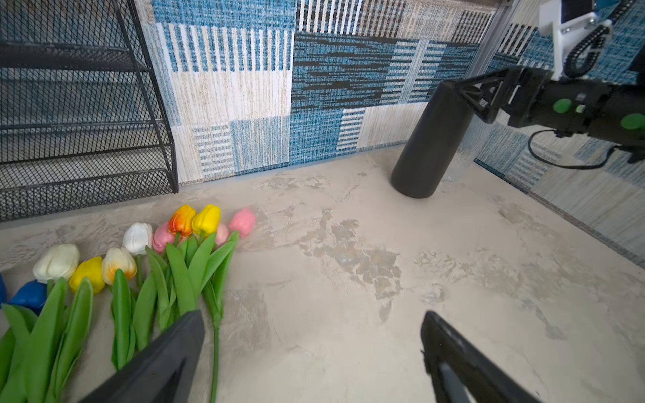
Left or right: which lateral move takes the gripper away from the pink tulip at x=243, y=223?

right

Please indicate whether the gripper jaws are to the right or left of the yellow tulip at x=207, y=220 in the image.

right

